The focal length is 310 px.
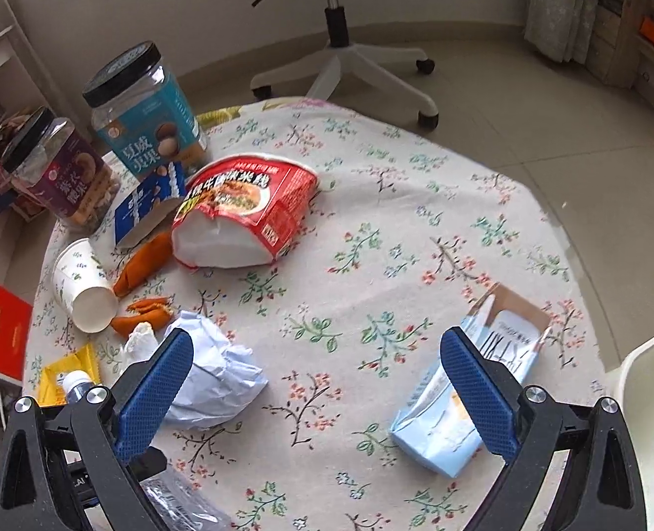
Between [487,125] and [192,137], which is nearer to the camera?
[192,137]

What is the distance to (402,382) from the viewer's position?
19.2cm

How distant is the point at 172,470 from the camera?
17.7 centimetres

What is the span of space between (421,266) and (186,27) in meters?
1.152

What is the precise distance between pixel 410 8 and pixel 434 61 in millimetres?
334

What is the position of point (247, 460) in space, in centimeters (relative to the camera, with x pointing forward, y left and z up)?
(17.9, 5.5, -13.9)

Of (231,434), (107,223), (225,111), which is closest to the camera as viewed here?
(231,434)

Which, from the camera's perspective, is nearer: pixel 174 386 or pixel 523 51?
pixel 174 386

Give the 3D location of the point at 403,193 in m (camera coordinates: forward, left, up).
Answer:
(0.259, -0.068, 0.063)

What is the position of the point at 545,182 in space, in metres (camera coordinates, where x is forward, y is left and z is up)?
(0.553, -0.505, 0.182)

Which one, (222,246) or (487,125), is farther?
(487,125)

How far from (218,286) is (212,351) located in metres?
0.096

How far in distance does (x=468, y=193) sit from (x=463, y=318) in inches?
4.64

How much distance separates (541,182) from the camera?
555mm

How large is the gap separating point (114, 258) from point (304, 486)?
0.970 ft

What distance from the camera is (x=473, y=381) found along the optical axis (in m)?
0.085

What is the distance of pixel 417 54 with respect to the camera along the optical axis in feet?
2.446

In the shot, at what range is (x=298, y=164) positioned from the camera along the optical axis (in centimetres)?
25.5

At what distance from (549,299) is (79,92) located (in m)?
1.507

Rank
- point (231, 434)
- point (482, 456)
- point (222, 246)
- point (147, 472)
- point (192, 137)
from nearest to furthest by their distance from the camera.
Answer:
point (147, 472) → point (482, 456) → point (231, 434) → point (222, 246) → point (192, 137)

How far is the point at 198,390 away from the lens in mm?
153

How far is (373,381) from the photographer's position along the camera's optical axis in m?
0.195

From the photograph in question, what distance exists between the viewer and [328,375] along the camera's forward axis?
20.2cm
